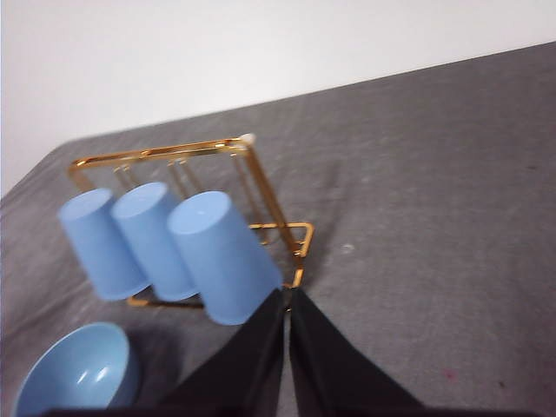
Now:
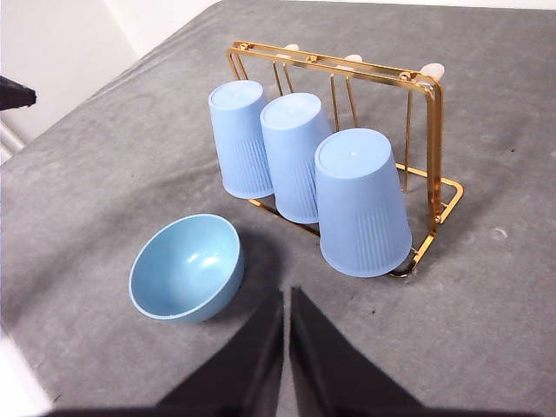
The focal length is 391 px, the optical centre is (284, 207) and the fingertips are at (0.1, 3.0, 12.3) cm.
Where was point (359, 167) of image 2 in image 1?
[208, 220]
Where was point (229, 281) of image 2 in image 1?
[125, 380]
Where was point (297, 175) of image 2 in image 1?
[164, 252]
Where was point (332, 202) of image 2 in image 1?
[197, 258]
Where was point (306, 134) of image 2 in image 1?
[160, 212]
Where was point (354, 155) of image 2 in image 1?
[202, 214]
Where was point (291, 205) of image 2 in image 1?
[169, 284]
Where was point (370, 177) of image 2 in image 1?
[220, 224]
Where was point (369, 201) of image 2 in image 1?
[228, 245]
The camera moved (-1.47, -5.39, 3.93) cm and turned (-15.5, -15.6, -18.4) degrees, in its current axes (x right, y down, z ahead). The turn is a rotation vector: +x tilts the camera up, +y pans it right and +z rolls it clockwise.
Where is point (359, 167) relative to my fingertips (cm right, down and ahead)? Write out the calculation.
In image 1: (208, 220)
Lens distortion: small
With the camera's turn undone = (208, 220) rotated by (15.5, 15.6, 18.4) degrees = (331, 106)
Disparity in y = 106 - 167 = -61 px
Pixels from centre = 106 - 207 = -101 px
Depth = (focal length * move down - pixels from centre * move ahead) / disparity = (391 * (-5.39) - (-101) * 3.93) / (-61) = (-2107.49 - (-396.93)) / (-61) = -1710.56 / (-61) = 28.0 cm
Right of the camera = (x - centre x) * depth / focal length = (359 - 284) * 28.0 / 391 = 5.4 cm
Down from the camera = (y - centre y) * depth / focal length = (167 - 207) * 28.0 / 391 = -2.9 cm
Offset = (right, down, depth) - fingertips = (5.4, -2.9, 28.0) - (0.1, 3.0, 12.3) = (5.3, -5.9, 15.7) cm
Between the fingers? no
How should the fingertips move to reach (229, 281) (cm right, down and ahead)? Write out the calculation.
In image 1: (125, 380)
Lens distortion: small
With the camera's turn undone = (125, 380) rotated by (15.5, 15.6, 18.4) degrees = (220, 223)
Disparity in y = 223 - 281 = -58 px
Pixels from centre = 223 - 207 = 16 px
Depth = (focal length * move down - pixels from centre * move ahead) / disparity = (391 * (-5.39) - 16 * 3.93) / (-58) = (-2107.49 - 62.88) / (-58) = -2170.37 / (-58) = 37.4 cm
Right of the camera = (x - centre x) * depth / focal length = (229 - 284) * 37.4 / 391 = -5.3 cm
Down from the camera = (y - centre y) * depth / focal length = (281 - 207) * 37.4 / 391 = 7.1 cm
Offset = (right, down, depth) - fingertips = (-5.3, 7.1, 37.4) - (0.1, 3.0, 12.3) = (-5.4, 4.1, 25.1) cm
Between the fingers? no
